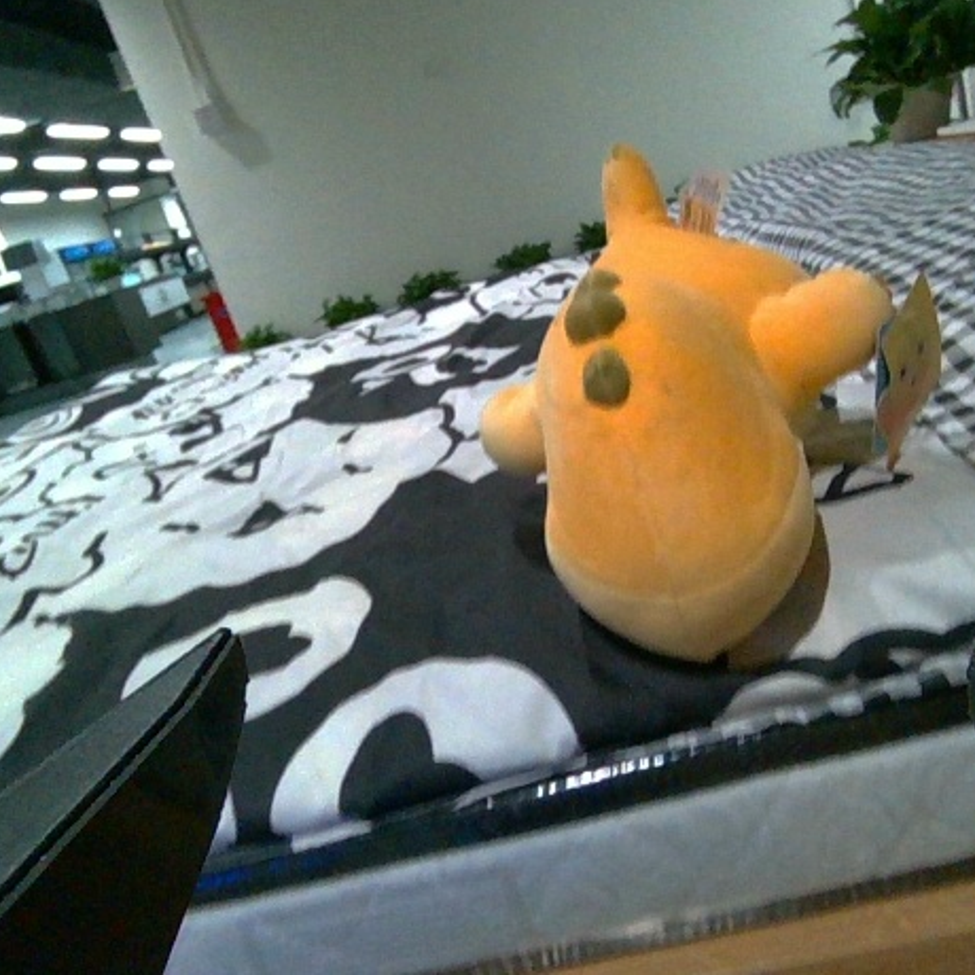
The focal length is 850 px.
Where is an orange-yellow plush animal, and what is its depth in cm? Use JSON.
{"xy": [694, 348], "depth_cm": 28.4}
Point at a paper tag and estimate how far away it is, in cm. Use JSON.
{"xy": [897, 393], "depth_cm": 35.6}
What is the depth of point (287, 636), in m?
0.406
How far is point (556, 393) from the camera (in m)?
0.298
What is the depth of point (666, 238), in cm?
38.9
